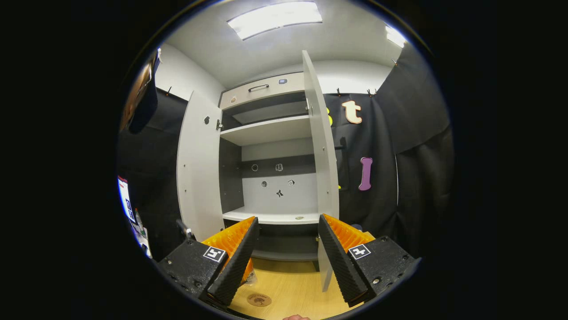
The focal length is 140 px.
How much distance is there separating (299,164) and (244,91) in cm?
63.0

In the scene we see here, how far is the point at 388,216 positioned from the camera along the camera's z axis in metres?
0.860

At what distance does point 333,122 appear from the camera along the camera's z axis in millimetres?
1042

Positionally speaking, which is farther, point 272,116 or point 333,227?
point 272,116

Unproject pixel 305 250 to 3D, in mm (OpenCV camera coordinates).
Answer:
(103, 429, 524)

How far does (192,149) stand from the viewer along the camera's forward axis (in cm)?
47.4

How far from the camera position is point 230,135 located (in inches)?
27.51

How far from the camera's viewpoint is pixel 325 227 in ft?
0.392

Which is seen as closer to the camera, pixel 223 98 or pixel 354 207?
pixel 223 98

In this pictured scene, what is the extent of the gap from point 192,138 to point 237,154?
40.3 centimetres

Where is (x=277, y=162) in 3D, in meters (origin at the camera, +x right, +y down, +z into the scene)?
(-0.043, -0.059, 0.862)

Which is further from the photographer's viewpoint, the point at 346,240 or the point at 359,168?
the point at 359,168

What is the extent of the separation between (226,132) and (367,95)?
1.408 m

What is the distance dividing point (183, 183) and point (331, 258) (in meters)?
0.554

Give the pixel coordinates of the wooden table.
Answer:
(293,284)

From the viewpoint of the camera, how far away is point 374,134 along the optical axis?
0.948 m

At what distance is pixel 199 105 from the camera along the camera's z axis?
1.548 ft

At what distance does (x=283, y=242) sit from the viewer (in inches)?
25.09
